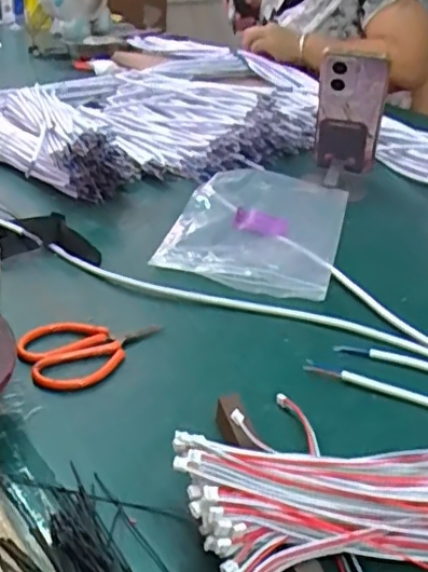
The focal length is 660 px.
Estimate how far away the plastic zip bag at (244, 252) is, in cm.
71.6
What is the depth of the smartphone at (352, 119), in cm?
80.6
